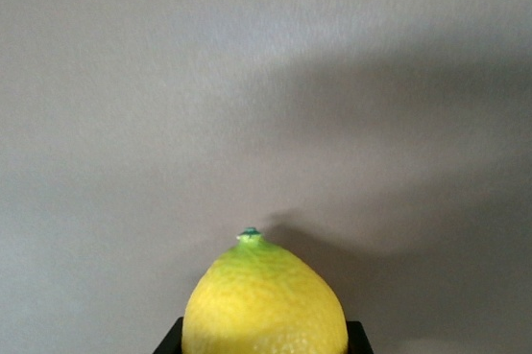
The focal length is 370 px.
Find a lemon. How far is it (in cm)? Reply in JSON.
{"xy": [265, 337], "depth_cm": 11.8}
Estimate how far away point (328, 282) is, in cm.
16.3
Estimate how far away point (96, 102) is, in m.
0.157
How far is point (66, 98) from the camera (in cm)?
15.9
